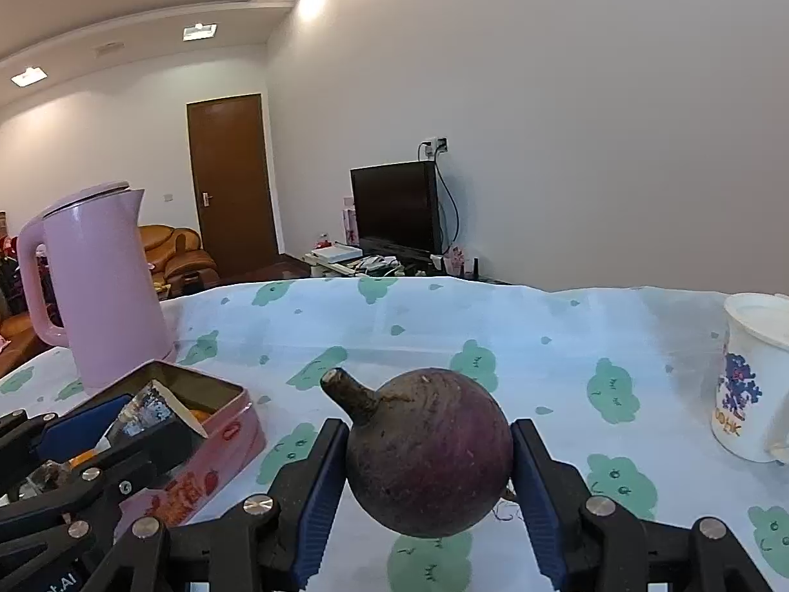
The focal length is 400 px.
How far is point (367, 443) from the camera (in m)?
0.10
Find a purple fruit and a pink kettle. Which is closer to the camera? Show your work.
Purple fruit: pixel (429, 439), depth ~ 9.3 cm
Pink kettle: pixel (115, 328), depth ~ 33.1 cm
Depths: 9.3 < 33.1
Closer to the camera: purple fruit
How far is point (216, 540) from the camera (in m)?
0.06
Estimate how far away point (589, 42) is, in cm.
100.0
